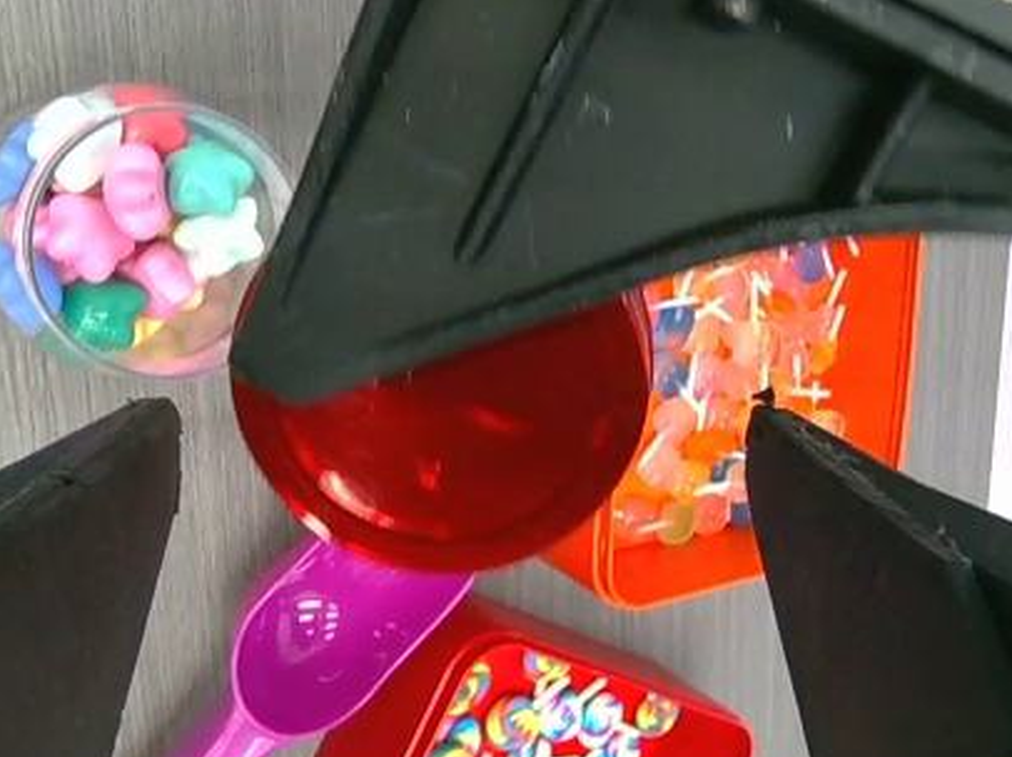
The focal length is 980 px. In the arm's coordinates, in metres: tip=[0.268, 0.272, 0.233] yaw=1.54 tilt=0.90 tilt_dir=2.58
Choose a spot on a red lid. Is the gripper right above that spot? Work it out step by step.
Red lid: at (449, 437)
Where the gripper would land: (459, 428)
Offset right in the picture ≈ -0.004 m
Offset up in the picture ≈ 0.000 m
Picture right, in the arm's axes = (cos(yaw), sin(yaw)) = (cos(1.54), sin(1.54)) = (0.031, 1.000)
Picture up, in the arm's axes = (-sin(yaw), cos(yaw)) = (-1.000, 0.031)
Move = offset right × picture right + offset up × picture up = -0.004 × (0.031, 1.000) + 0.000 × (-1.000, 0.031) = (0.000, -0.004) m
New position = tip + move = (0.268, 0.272) + (0.000, -0.004) = (0.268, 0.268) m
Length of the move = √(0.000² + (-0.004)²) = 0.004 m
Lined up (within 0.02 m)? 0.004 < 0.02, so yes
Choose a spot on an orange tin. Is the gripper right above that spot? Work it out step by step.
Orange tin: at (873, 337)
Where the gripper would land: (459, 428)
Offset right in the picture ≈ 0.346 m
Offset up in the picture ≈ -0.038 m, after correcting for the viewing angle (in raw pixels, the point is above the landing spot)
Picture right, in the arm's axes = (cos(yaw), sin(yaw)) = (cos(1.54), sin(1.54)) = (0.031, 1.000)
Picture up, in the arm's axes = (-sin(yaw), cos(yaw)) = (-1.000, 0.031)
Move = offset right × picture right + offset up × picture up = 0.346 × (0.031, 1.000) + (-0.038) × (-1.000, 0.031) = (0.049, 0.345) m
New position = tip + move = (0.268, 0.272) + (0.049, 0.345) = (0.317, 0.617) m
Length of the move = √(0.049² + 0.345²) = 0.348 m
Lined up (within 0.02 m)? 0.348 ≥ 0.02, so no
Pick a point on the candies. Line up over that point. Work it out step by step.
Candies: at (133, 225)
Where the gripper would land: (459, 428)
Offset right in the picture ≈ -0.018 m
Offset up in the picture ≈ 0.025 m
Picture right, in the arm's axes = (cos(yaw), sin(yaw)) = (cos(1.54), sin(1.54)) = (0.031, 1.000)
Picture up, in the arm's axes = (-sin(yaw), cos(yaw)) = (-1.000, 0.031)
Move = offset right × picture right + offset up × picture up = -0.018 × (0.031, 1.000) + 0.025 × (-1.000, 0.031) = (-0.026, -0.017) m
New position = tip + move = (0.268, 0.272) + (-0.026, -0.017) = (0.242, 0.255) m
Length of the move = √((-0.026)² + (-0.017)²) = 0.031 m
Already lined up (within 0.02 m)? 0.031 ≥ 0.02, so no
